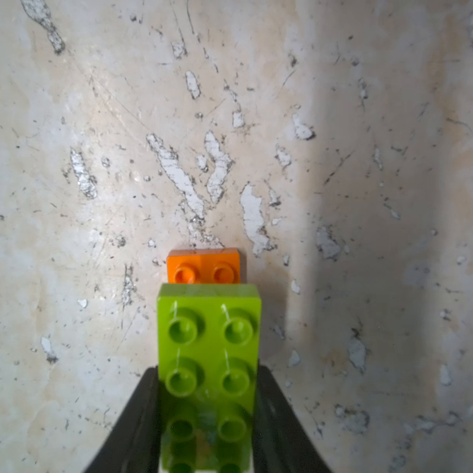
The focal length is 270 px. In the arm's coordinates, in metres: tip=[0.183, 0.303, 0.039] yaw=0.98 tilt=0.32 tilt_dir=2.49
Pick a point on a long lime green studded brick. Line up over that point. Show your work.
Long lime green studded brick: at (208, 327)
Where the gripper would land: (199, 382)
Offset right in the picture ≈ 0.002 m
Offset up in the picture ≈ 0.028 m
Picture right, in the arm's axes = (cos(yaw), sin(yaw)) = (cos(0.98), sin(0.98)) = (0.557, 0.830)
Picture up, in the arm's axes = (-sin(yaw), cos(yaw)) = (-0.830, 0.557)
Move = offset right × picture right + offset up × picture up = 0.002 × (0.557, 0.830) + 0.028 × (-0.830, 0.557) = (-0.022, 0.017) m
Goal = tip + move = (0.183, 0.303) + (-0.022, 0.017) = (0.161, 0.320) m
Distance to move = √((-0.022)² + 0.017²) = 0.028 m
Already lined up (within 0.02 m)? 0.028 ≥ 0.02, so no
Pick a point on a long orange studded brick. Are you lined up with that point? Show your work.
Long orange studded brick: at (204, 266)
Where the gripper would land: (199, 382)
Offset right in the picture ≈ 0.002 m
Offset up in the picture ≈ 0.034 m
Picture right, in the arm's axes = (cos(yaw), sin(yaw)) = (cos(0.98), sin(0.98)) = (0.557, 0.830)
Picture up, in the arm's axes = (-sin(yaw), cos(yaw)) = (-0.830, 0.557)
Move = offset right × picture right + offset up × picture up = 0.002 × (0.557, 0.830) + 0.034 × (-0.830, 0.557) = (-0.027, 0.021) m
Goal = tip + move = (0.183, 0.303) + (-0.027, 0.021) = (0.156, 0.324) m
Distance to move = √((-0.027)² + 0.021²) = 0.034 m
Lined up (within 0.02 m)? 0.034 ≥ 0.02, so no
